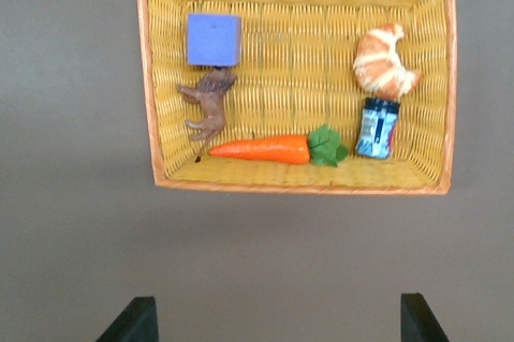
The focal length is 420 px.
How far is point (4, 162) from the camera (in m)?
0.61
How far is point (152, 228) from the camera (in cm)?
62.4
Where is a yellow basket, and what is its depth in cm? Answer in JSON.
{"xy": [307, 14], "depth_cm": 56.8}
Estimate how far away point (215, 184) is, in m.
0.55
